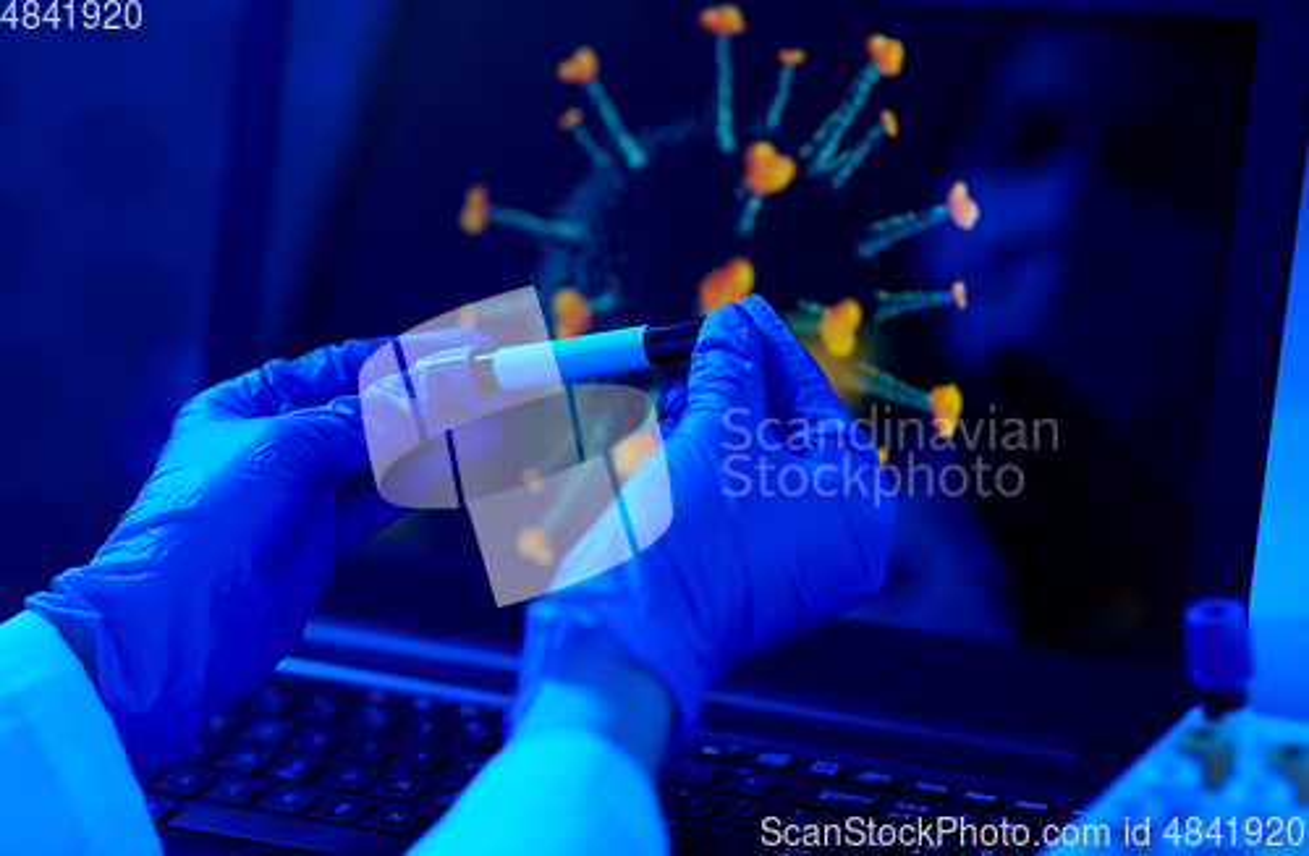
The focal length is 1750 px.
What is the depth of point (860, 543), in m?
0.53
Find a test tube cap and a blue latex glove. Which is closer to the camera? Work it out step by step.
Test tube cap: pixel (1218, 645), depth: about 45.3 cm
Blue latex glove: pixel (731, 527), depth: about 51.5 cm
Comparison: 45.3 < 51.5
Closer to the camera: test tube cap
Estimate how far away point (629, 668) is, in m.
0.49
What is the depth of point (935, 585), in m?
0.65
